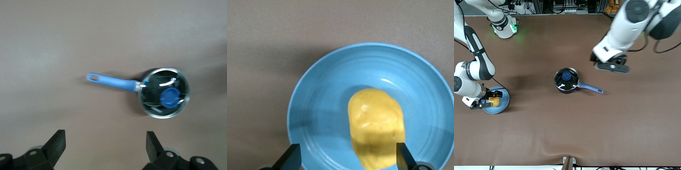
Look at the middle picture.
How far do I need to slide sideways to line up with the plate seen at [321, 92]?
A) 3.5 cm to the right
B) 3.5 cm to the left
B
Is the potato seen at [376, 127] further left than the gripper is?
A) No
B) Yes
A
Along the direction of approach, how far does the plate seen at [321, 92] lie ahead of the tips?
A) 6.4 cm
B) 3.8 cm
B
